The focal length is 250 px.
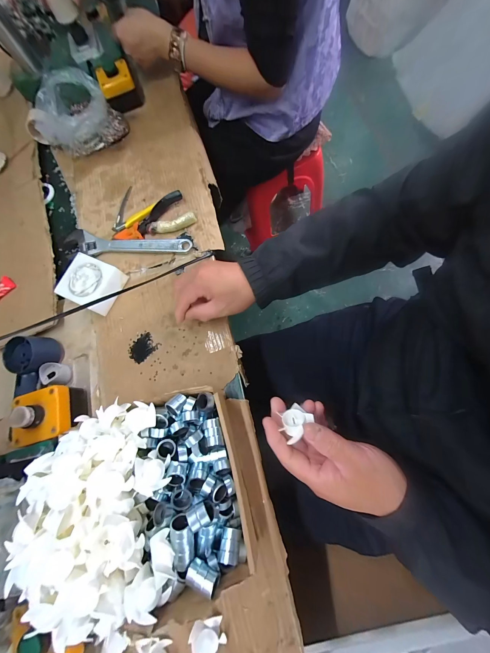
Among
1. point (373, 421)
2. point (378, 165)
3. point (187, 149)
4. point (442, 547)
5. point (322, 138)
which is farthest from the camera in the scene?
point (378, 165)

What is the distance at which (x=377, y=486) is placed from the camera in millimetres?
231

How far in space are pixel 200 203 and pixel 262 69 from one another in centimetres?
31.4

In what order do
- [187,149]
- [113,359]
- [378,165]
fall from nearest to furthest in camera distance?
[113,359]
[187,149]
[378,165]

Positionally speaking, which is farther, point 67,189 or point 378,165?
point 378,165

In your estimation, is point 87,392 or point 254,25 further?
point 254,25

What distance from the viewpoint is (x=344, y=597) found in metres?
0.456

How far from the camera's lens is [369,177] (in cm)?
126.3

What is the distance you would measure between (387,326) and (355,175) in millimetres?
1184

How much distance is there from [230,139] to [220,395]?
2.216ft

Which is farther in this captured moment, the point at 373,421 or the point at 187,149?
the point at 187,149

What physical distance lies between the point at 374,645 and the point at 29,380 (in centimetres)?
68.3

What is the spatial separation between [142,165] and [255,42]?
0.310 metres

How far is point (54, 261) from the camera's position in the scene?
1.551 feet

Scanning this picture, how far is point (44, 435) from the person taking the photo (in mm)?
325

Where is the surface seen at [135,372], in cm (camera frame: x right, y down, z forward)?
(-17.7, 7.5, 40.3)

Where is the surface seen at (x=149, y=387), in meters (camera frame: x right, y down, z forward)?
(-0.151, 0.097, 0.393)

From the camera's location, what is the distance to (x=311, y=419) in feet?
0.892

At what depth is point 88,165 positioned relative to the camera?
542 millimetres

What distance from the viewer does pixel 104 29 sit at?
0.598m

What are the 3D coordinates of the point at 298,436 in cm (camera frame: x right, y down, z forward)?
(5.7, 11.9, 26.5)

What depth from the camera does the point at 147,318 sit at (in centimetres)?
43.0

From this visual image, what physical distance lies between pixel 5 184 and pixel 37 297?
294mm
